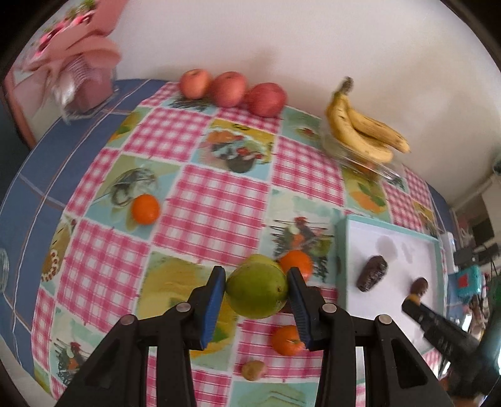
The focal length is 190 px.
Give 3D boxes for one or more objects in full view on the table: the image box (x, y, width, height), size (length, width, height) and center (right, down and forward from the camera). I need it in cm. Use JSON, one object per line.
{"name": "small brown nut", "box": [241, 360, 26, 21], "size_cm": [2.6, 2.2, 1.9], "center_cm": [0.1, 16.6, 14.0]}
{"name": "orange fruit", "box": [131, 194, 29, 31], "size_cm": [3.2, 3.1, 2.7], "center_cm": [-11.8, 0.7, 19.7]}
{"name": "small brown nut", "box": [356, 255, 32, 37], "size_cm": [4.7, 3.1, 3.6], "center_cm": [15.7, 9.1, 20.8]}

